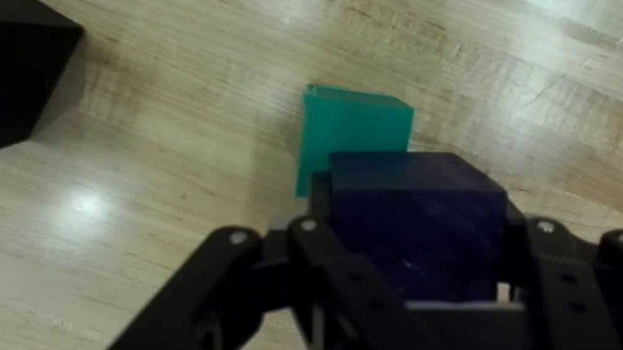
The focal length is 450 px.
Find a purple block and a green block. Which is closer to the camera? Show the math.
Purple block: pixel (418, 242), depth ≈ 13.1 cm
Green block: pixel (355, 126), depth ≈ 17.7 cm
Comparison: 13.1 < 17.7
Closer to the camera: purple block
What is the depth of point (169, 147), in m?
0.23
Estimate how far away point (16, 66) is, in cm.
18.3
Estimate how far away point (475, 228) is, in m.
0.13
